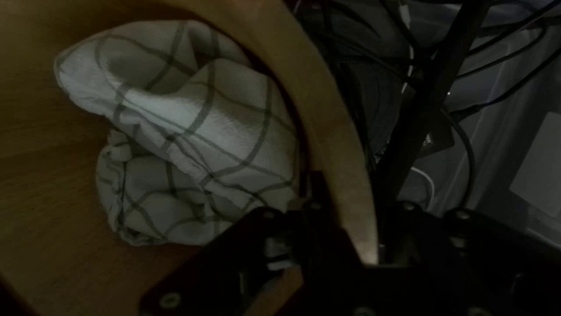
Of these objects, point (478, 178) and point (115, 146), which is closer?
point (115, 146)

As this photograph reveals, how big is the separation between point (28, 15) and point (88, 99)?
0.196 feet

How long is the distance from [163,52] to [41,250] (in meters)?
0.20

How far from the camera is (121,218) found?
0.849 feet

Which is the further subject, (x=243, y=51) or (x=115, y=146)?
(x=115, y=146)

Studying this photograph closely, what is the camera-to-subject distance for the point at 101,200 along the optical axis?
0.894 feet

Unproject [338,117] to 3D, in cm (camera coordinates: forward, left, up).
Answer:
(13.2, -2.3, 1.7)

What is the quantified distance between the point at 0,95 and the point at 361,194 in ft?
0.81

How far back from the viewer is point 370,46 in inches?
12.08

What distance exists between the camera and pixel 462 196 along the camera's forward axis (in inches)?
16.68

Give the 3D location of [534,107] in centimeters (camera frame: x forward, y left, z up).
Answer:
(37.6, -29.5, 6.1)

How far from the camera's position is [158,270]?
0.29 m

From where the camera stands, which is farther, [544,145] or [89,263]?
[544,145]

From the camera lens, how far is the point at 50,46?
216 millimetres

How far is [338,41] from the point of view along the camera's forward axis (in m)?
0.28

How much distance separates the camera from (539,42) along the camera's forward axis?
0.35 meters

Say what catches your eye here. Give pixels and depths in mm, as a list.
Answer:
- bar (432, 91): 282 mm

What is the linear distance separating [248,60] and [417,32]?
237mm
